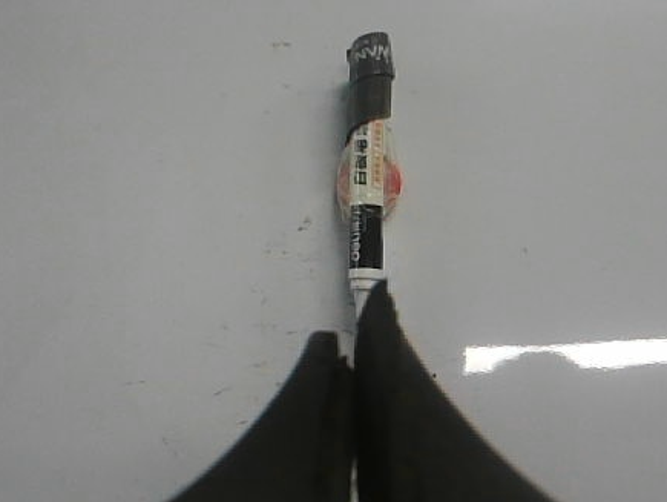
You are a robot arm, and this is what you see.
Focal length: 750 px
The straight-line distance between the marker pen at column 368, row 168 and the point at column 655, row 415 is 161 mm.
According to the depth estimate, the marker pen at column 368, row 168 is 307 mm from the camera.
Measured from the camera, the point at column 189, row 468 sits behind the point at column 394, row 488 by 252 mm.
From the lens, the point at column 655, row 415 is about 321 mm away.
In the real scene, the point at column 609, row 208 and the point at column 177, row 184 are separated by 202 mm, point to point.
